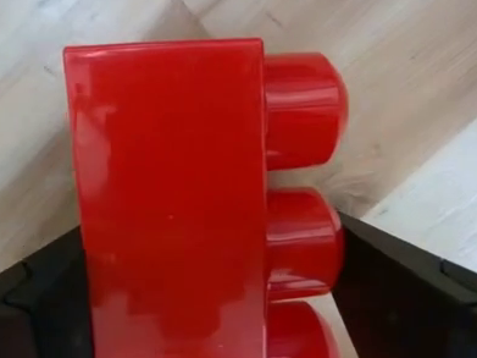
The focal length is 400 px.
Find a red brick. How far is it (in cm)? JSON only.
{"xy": [173, 205], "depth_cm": 7.7}
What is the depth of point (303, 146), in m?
0.085
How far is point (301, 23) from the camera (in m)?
0.106
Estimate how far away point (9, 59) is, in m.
0.100
